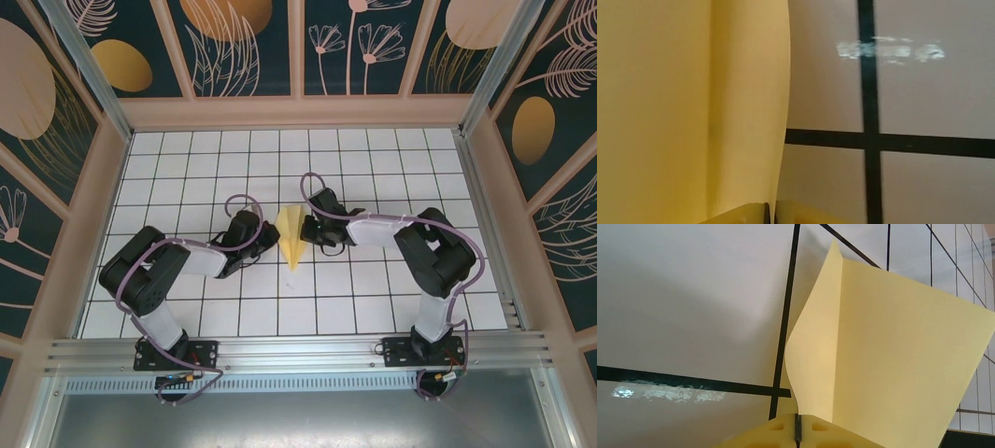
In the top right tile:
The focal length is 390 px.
How much approach distance remains between the fingertips and the folded paper near (614, 34)? Answer in a sentence.
Answer: The folded paper near (614, 34) lies ahead of the gripper tips, along the gripper axis, by 2.2 centimeters.
pointing line of jaws within 4 centimeters of the folded paper near (614, 34)
Answer: No
